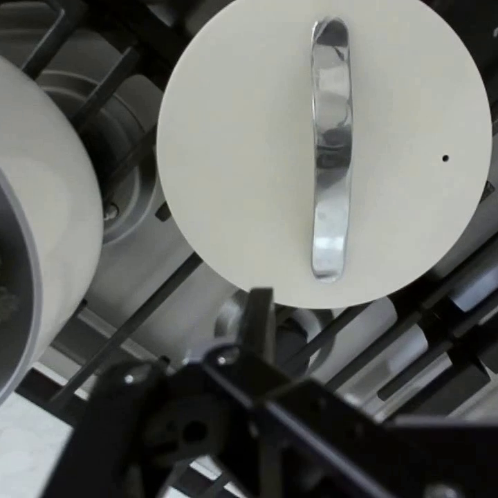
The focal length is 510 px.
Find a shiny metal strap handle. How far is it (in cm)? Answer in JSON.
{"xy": [329, 57], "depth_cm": 26.7}
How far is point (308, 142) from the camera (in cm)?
29.5
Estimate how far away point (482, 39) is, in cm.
32.6
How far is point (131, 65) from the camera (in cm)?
28.3
